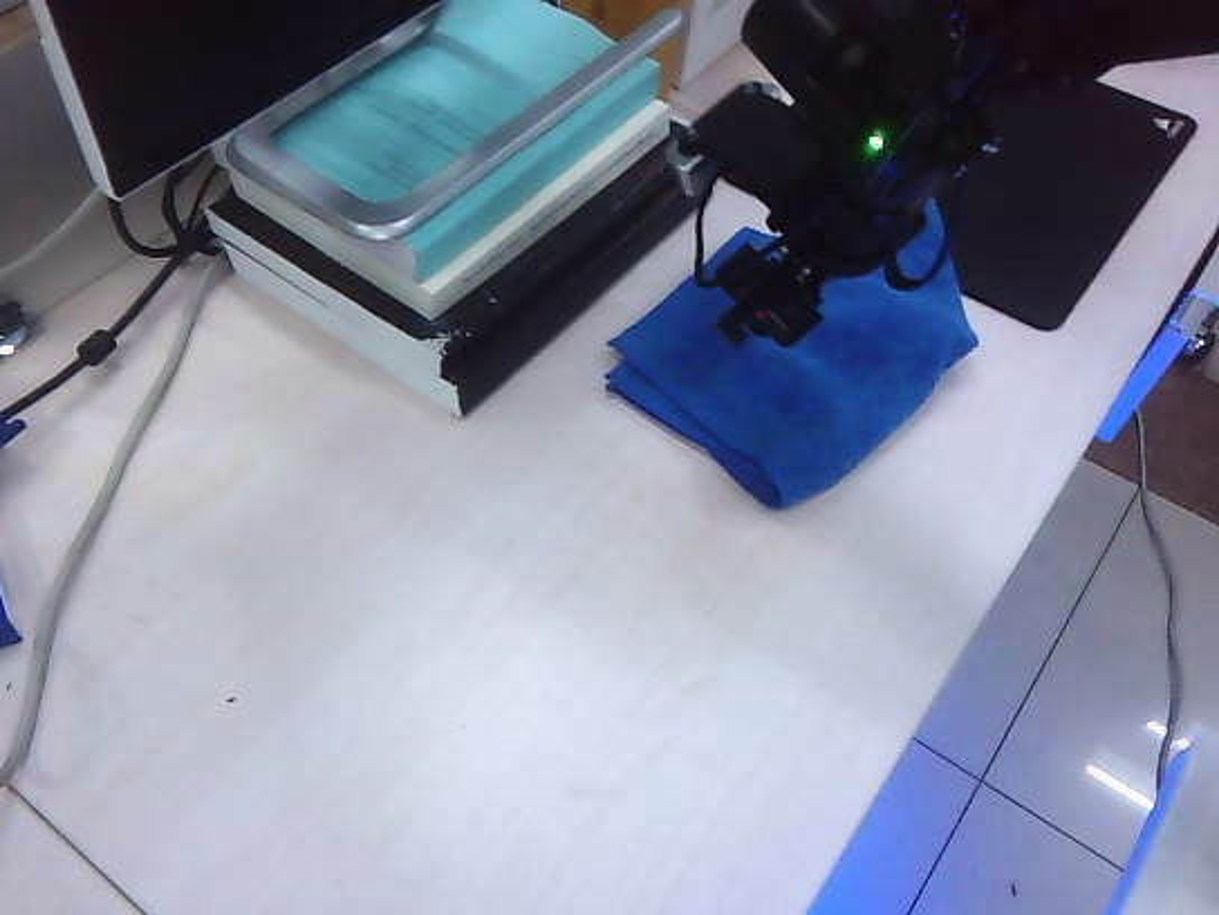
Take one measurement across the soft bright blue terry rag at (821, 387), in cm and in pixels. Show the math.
Real size: about 19.5 cm
Endpoints: (629, 401), (938, 379)
Size in pixels = sqrt((938 - 629)^2 + (401 - 379)^2) = 310 px
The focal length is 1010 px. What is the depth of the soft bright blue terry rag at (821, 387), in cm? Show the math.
Distance = focal length * real size / size in pixels = 1010 * 19.5 / 310 = 63.5 cm
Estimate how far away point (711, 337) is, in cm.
66.3
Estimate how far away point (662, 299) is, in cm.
71.2
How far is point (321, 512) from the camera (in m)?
0.60
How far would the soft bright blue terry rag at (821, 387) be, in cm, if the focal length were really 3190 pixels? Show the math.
Distance = focal length * real size / size in pixels = 3190 * 19.5 / 310 = 200.7 cm
